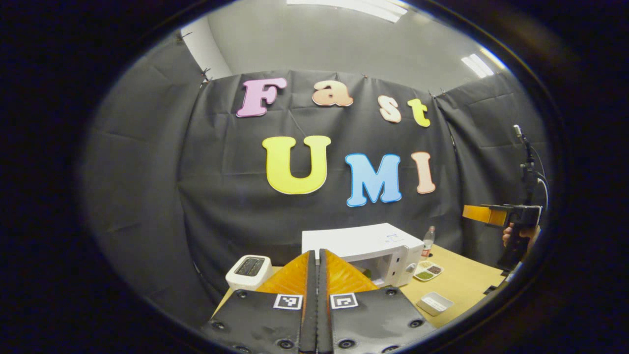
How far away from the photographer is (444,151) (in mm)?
899

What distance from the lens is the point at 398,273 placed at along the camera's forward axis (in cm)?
45.0

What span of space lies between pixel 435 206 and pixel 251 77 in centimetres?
166.7

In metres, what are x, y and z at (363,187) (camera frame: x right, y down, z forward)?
(0.265, 0.049, 0.829)

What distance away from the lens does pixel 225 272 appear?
667 millimetres

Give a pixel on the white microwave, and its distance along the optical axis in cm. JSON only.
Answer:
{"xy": [363, 243], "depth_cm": 49.6}

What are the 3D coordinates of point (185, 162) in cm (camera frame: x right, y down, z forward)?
(-74.1, -11.1, 66.7)

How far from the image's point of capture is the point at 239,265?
472mm

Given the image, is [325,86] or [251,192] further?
[325,86]

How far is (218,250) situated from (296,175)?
2.127 ft

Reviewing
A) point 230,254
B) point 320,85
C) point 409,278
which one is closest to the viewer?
point 409,278

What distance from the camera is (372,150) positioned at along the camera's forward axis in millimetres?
855

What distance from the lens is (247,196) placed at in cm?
72.2

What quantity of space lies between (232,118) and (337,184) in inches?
29.41

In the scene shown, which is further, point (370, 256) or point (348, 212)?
point (348, 212)

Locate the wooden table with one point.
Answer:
(466,280)

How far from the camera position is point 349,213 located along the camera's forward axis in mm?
808

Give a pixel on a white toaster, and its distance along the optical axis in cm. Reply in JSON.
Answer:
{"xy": [249, 271], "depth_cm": 44.1}

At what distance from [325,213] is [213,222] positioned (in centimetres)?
59.9

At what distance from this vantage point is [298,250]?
28.95 inches

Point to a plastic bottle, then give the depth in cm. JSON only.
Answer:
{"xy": [429, 240], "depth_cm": 62.3}
